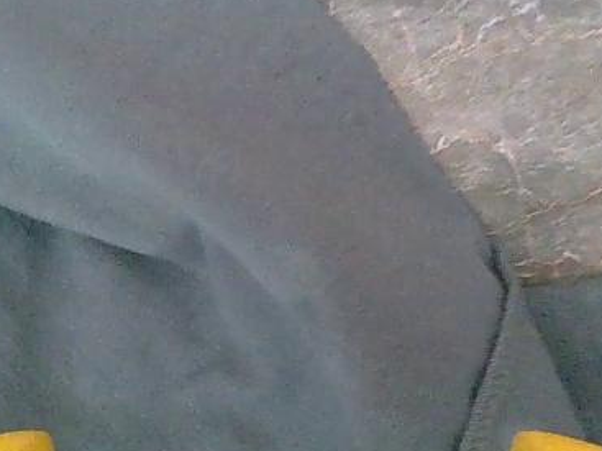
Query: Can you tell how far the spot at pixel <430, 163> is from the camera (millimetres)? Just the number.
Result: 177
Query: Which of the spot at pixel <465, 409> and the spot at pixel <487, 68> is at the greater distance from the camera?
Result: spot at pixel <487, 68>
Query: The spot at pixel <266, 0> is how far from the camera (millimetres)? Just the number.
Result: 186
Query: How far is the spot at pixel <445, 46> from me, looking through this camera (millimetres)? Just the number.
Result: 176
